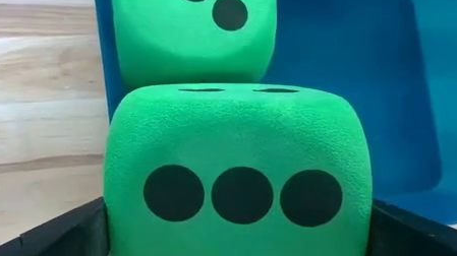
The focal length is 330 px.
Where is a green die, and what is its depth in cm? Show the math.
Position in the image: (237, 177)
Opposite edges: (108, 207), (369, 207)
Size in pixels = 369 - 108 = 261 px
Physical size: about 7.4 cm
Distance from the camera = focal length * physical size / size in pixels = 330 * 7.4 / 261 = 9.4 cm
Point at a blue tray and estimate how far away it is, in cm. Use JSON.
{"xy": [402, 35], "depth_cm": 25.5}
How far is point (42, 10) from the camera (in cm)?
21.7
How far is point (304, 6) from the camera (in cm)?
24.2
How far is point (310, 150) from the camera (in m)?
0.088
